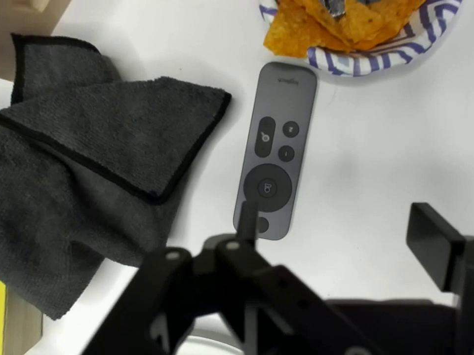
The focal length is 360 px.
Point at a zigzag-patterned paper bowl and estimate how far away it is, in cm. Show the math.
Location: (363, 63)
Edge pixels: (323, 70), (453, 17)
Size in the image = sqrt((453 - 323)^2 + (70 - 17)^2) = 140 px
Actual size: about 9.7 cm
Depth = focal length * actual size / size in the image = 360 * 9.7 / 140 = 24.9 cm
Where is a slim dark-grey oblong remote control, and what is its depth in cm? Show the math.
Location: (276, 147)
Edge pixels: (258, 237), (291, 65)
Size in the image = sqrt((291 - 258)^2 + (237 - 65)^2) = 175 px
Actual size: about 14.2 cm
Depth = focal length * actual size / size in the image = 360 * 14.2 / 175 = 29.2 cm
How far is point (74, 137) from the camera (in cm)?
23.6
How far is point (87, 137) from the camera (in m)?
0.241
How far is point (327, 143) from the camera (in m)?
0.296
